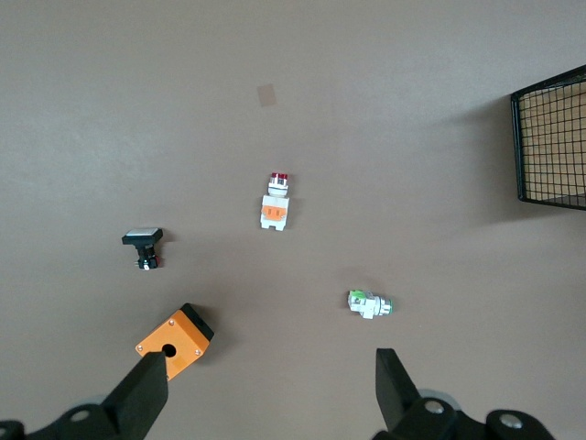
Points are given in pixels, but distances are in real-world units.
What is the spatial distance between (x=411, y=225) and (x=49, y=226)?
568 millimetres

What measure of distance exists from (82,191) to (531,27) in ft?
2.295

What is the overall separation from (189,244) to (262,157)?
17.7 cm

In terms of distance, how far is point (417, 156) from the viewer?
522mm

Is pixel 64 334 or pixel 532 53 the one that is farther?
pixel 64 334

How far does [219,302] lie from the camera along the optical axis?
57.0 centimetres

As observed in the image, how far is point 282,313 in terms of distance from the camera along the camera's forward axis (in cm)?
56.9

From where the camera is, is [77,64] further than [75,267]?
No

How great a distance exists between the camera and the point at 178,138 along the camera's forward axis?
0.531 meters

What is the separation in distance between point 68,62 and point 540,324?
2.707ft

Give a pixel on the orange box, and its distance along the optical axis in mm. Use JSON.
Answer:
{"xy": [175, 341], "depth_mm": 514}

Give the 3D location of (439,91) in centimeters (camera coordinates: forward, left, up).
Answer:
(50.7, -20.7, 19.1)

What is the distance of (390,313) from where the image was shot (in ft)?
1.786

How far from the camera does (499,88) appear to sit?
0.504 m

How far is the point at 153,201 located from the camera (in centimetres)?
54.8

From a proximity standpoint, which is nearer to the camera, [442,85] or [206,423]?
[442,85]

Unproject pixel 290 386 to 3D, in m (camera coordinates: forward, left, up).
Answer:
(0.588, 0.009, -0.270)

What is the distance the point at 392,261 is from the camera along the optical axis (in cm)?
54.8
